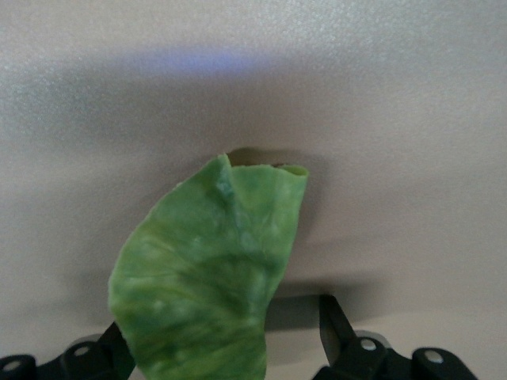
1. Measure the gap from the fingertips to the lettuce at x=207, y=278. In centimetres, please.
6.3 centimetres
